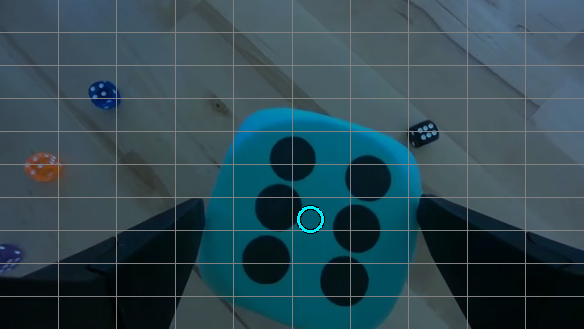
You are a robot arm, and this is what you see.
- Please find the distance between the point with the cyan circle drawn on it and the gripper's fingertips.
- Roughly 0.4 centimeters
